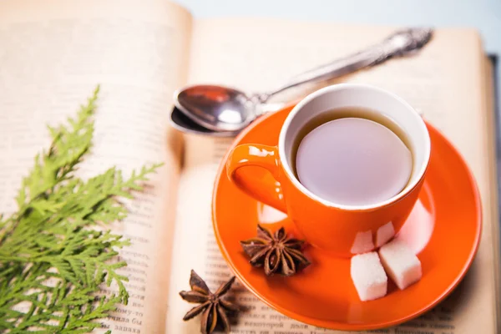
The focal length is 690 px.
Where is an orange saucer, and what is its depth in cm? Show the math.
Location: (330, 275)
Endpoints: (220, 247), (478, 242)
Size in pixels = √((478 − 220)² + (247 − 242)²) = 258 px
Actual size ≈ 12.6 cm
Depth = focal length × actual size ÷ size in pixels = 690 × 12.6 ÷ 258 = 33.7 cm
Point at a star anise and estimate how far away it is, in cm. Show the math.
Location: (275, 252)
Endpoints: (240, 241), (310, 263)
Size in pixels = √((310 − 240)² + (263 − 241)²) = 73 px
Actual size ≈ 3.5 cm
Depth = focal length × actual size ÷ size in pixels = 690 × 3.5 ÷ 73 = 33.1 cm
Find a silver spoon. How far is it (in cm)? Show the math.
Location: (244, 106)
Endpoints: (186, 116), (429, 36)
Size in pixels = √((429 − 186)² + (116 − 36)²) = 256 px
Actual size ≈ 14.8 cm
Depth = focal length × actual size ÷ size in pixels = 690 × 14.8 ÷ 256 = 39.9 cm
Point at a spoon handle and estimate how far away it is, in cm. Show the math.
Location: (361, 58)
Endpoints: (257, 97), (431, 32)
Size in pixels = √((431 − 257)² + (97 − 32)²) = 186 px
Actual size ≈ 11.1 cm
Depth = focal length × actual size ÷ size in pixels = 690 × 11.1 ÷ 186 = 41.2 cm
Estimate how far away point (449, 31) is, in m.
0.420
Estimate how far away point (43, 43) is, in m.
0.426
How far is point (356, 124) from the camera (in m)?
0.342
